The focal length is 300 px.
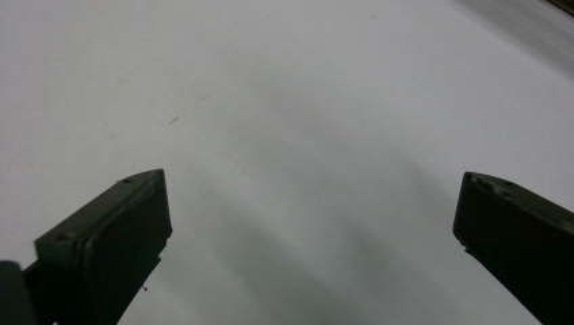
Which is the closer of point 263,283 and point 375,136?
point 263,283

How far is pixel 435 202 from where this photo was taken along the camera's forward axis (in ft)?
0.44

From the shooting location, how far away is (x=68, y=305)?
0.06 metres

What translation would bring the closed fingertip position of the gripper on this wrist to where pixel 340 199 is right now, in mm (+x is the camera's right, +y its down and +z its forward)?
(15, 10, 20)

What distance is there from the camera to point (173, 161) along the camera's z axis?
0.443ft

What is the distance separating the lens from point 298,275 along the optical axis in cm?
12.2

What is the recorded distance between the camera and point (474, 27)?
0.548 feet

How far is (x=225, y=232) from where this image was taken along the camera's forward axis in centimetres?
12.6

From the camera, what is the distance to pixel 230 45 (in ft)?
0.51

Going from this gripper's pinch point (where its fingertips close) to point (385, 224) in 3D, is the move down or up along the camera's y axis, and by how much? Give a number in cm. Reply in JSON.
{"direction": "down", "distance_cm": 2.1}

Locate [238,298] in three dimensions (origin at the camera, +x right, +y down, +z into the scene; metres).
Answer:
(-0.019, 0.055, 0.118)

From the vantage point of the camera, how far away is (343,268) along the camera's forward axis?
0.12m

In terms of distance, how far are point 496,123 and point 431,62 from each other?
45 mm

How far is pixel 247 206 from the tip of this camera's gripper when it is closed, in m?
0.03

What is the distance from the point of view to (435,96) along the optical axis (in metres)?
0.15

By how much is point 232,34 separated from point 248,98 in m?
0.04

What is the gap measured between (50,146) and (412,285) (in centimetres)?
17.2

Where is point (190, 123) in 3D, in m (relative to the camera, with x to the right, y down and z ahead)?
(-0.046, -0.018, 0.141)

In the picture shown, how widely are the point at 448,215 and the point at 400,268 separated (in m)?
0.03

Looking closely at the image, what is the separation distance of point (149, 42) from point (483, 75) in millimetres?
179

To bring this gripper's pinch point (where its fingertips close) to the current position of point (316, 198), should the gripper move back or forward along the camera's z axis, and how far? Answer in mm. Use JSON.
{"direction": "forward", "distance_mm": 20}

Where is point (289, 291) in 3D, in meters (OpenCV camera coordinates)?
(0.001, 0.053, 0.120)

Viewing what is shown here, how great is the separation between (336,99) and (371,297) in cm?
9.2

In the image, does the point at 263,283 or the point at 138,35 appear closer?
the point at 263,283
